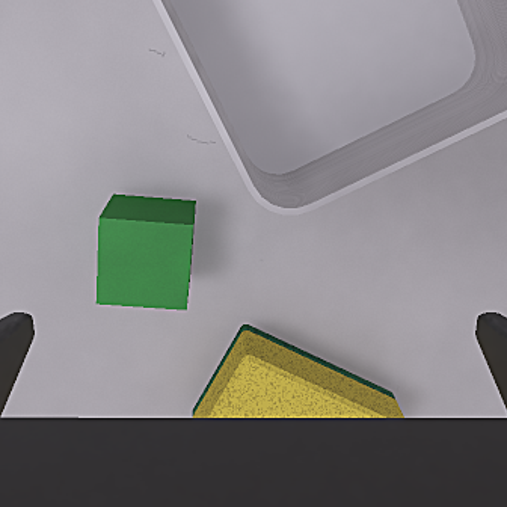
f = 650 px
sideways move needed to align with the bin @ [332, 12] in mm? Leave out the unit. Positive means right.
33
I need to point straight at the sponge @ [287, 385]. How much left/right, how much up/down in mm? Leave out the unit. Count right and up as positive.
15, -102
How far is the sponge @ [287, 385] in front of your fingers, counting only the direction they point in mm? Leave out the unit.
127
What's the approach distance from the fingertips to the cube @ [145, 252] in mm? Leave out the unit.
123
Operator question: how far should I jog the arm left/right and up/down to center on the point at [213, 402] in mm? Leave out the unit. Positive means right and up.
-19, -114
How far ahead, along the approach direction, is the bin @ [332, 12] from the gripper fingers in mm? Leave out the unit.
168
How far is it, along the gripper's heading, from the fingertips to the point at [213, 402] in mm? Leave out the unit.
131
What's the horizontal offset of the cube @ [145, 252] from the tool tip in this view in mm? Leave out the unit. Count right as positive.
-45
